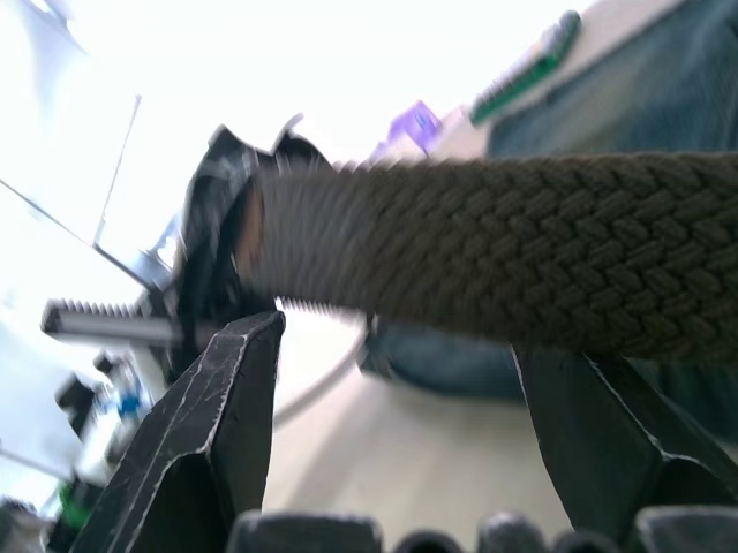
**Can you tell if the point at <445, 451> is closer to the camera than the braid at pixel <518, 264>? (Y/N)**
N.

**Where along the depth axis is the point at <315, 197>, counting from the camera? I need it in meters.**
0.090

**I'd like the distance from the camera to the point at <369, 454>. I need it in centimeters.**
29.0

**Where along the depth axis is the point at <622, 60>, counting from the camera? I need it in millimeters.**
393

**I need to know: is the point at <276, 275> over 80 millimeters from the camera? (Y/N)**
Y.

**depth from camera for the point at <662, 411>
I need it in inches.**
2.4

